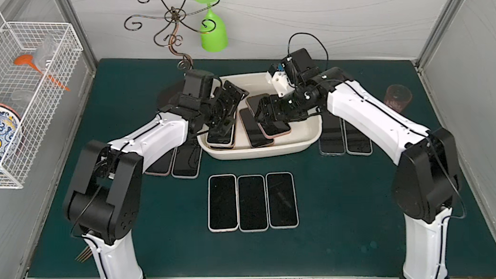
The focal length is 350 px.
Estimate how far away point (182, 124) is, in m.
0.673
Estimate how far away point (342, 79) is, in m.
0.671
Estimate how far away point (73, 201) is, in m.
0.504
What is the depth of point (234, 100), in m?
0.840
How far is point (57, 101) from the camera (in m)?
0.717
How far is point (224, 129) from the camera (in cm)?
90.2
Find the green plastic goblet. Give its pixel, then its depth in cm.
(214, 37), 101.5 cm
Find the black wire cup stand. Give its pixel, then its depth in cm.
(167, 35), 84.3 cm
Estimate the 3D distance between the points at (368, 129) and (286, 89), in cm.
27.5
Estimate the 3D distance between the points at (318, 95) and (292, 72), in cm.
9.7
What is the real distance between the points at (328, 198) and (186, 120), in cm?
47.0
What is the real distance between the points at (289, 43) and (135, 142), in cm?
37.1
